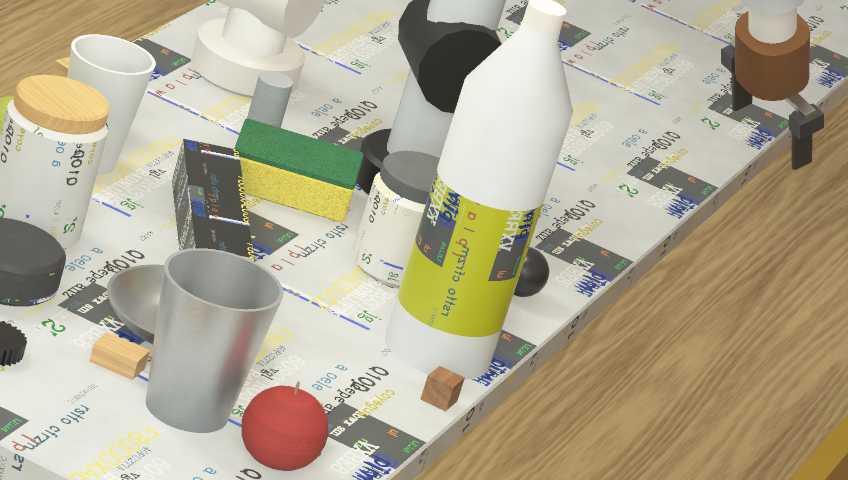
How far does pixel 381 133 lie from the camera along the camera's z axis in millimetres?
3048

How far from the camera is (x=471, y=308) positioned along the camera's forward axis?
272.5 cm

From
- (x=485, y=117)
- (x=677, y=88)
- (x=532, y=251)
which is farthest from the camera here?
(x=677, y=88)

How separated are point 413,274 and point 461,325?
0.056 metres

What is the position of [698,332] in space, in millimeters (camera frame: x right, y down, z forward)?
(375, 127, 4738)

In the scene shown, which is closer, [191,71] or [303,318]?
[303,318]

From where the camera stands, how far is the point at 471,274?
2711 millimetres

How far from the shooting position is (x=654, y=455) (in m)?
4.389

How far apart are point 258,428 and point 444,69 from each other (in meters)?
0.525

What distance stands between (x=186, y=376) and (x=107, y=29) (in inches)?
102.16

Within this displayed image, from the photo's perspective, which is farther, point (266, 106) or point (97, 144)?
point (266, 106)

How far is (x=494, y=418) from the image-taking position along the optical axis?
14.297ft

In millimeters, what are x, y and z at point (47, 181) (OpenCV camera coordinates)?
(-295, -46, 2715)

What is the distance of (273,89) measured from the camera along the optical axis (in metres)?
2.983

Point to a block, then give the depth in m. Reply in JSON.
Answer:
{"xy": [119, 355], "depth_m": 2.608}

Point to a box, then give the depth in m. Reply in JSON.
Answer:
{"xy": [211, 199], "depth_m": 2.825}

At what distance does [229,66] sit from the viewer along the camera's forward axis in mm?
3109

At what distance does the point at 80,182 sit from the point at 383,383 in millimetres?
286

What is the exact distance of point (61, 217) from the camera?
2735mm
